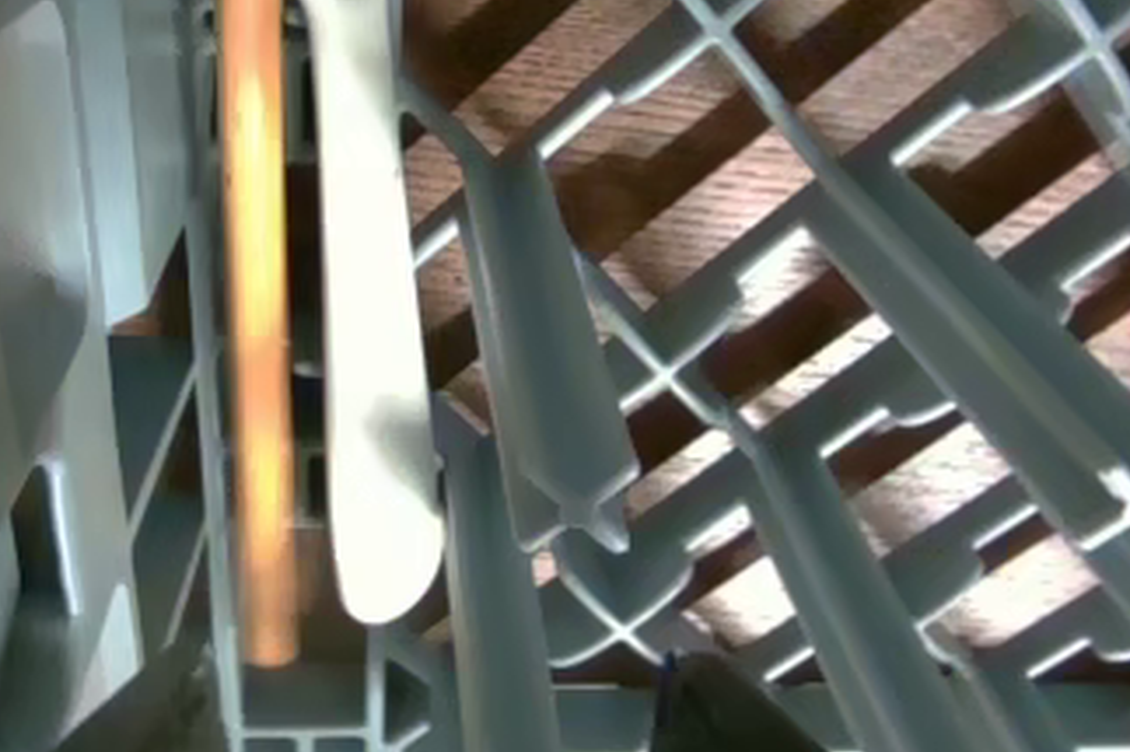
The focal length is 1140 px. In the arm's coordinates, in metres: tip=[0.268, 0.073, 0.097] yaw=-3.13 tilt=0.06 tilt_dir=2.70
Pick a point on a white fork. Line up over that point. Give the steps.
White fork: pixel (362, 190)
Spot straight below the gripper: (409, 295)
Gap right in the image ≈ -0.007 m
Gap up in the image ≈ 0.017 m
Image right, in the arm's axes = (cos(yaw), sin(yaw)) = (cos(-3.13), sin(-3.13)) = (-1.000, -0.012)
Image up, in the arm's axes = (-sin(yaw), cos(yaw)) = (0.012, -1.000)
Move = gap right * image right + gap up * image up = -0.007 * (-1.000, -0.012) + 0.017 * (0.012, -1.000) = (0.007, -0.017) m
New position = tip + move = (0.268, 0.073) + (0.007, -0.017) = (0.275, 0.056) m
Distance to move = sqrt(0.007^2 + (-0.017)^2) = 0.018 m
Lined up already (within 0.02 m)? 0.018 < 0.02, so yes
